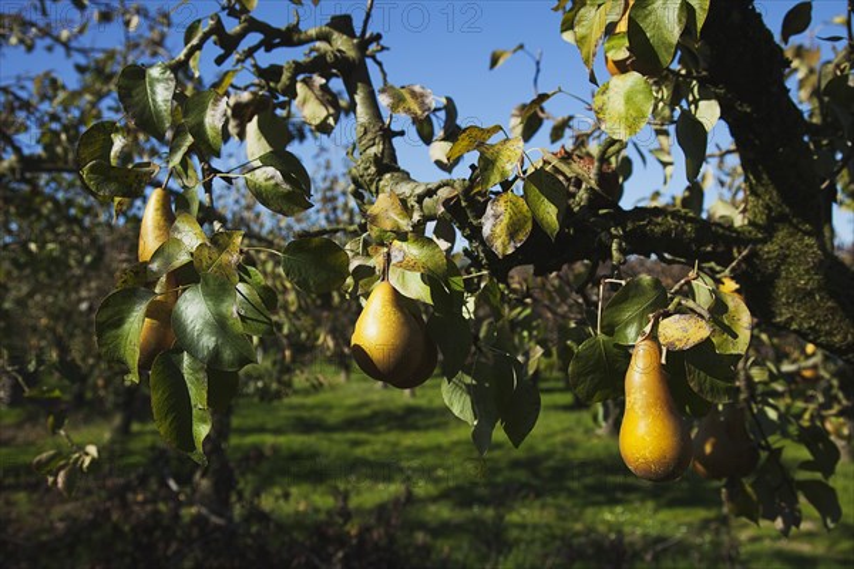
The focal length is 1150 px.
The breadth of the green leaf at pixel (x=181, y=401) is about 4 cm.
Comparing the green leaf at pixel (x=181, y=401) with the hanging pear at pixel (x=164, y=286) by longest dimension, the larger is the hanging pear.
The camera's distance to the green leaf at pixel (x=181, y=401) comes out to 83 cm.
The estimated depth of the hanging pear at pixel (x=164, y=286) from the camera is 86 cm.
